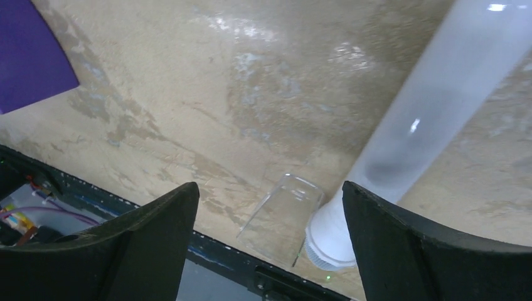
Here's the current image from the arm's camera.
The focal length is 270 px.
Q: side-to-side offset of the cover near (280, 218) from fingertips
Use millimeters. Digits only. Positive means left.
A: -12
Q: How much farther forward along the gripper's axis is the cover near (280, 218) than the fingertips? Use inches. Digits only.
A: 2.5
